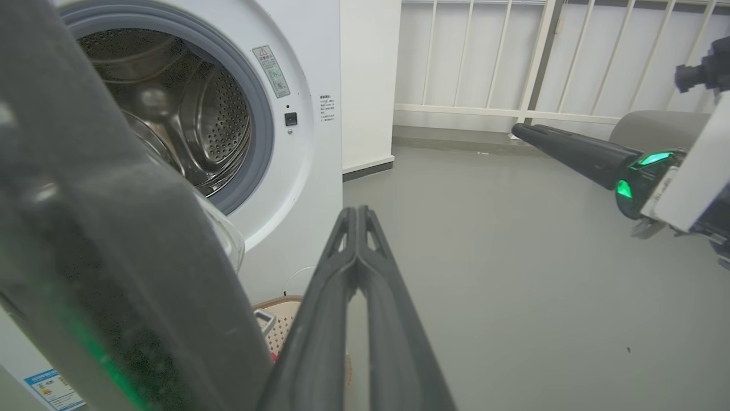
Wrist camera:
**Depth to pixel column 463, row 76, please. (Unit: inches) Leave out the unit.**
74.7

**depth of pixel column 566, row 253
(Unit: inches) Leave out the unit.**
36.8

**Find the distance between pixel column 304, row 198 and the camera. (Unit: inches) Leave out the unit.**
22.5

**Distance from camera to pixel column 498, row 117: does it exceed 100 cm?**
Yes.

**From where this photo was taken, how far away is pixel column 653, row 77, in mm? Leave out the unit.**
1578

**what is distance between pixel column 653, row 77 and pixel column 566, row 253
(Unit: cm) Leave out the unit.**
155.1

